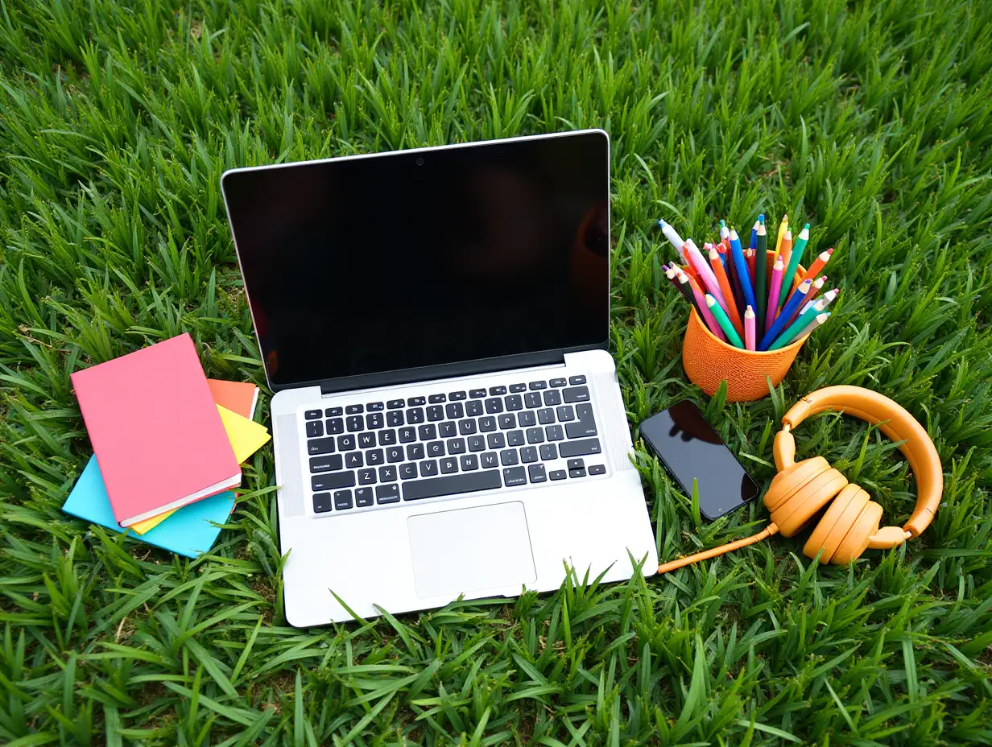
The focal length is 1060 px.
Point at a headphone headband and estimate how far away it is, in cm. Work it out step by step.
Position in the image: (888, 426)
Opposite edges: (803, 398), (941, 479)
Size in pixels = √((941 − 803)² + (479 − 398)²) = 160 px
Real size ≈ 14.4 cm
Depth = focal length × real size / size in pixels = 1060 × 14.4 / 160 = 95.4 cm
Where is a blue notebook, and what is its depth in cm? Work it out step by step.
Position in the image: (167, 533)
Opposite edges: (68, 495), (219, 530)
Size in pixels = √((219 − 68)² + (530 − 495)²) = 155 px
Real size ≈ 13.5 cm
Depth = focal length × real size / size in pixels = 1060 × 13.5 / 155 = 92.3 cm
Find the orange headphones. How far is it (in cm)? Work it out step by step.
Position in the image: (834, 487)
Opposite edges: (659, 572), (926, 434)
Size in pixels = √((926 − 659)² + (572 − 434)²) = 301 px
Real size ≈ 25.4 cm
Depth = focal length × real size / size in pixels = 1060 × 25.4 / 301 = 89.4 cm
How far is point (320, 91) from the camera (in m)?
1.183
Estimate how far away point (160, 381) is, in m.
0.969
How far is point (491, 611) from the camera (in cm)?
89.8
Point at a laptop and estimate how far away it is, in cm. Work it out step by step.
Position in the image: (440, 372)
Opposite edges: (411, 150), (467, 598)
Size in pixels = √((467 − 411)² + (598 − 150)²) = 451 px
Real size ≈ 39.4 cm
Depth = focal length × real size / size in pixels = 1060 × 39.4 / 451 = 92.6 cm
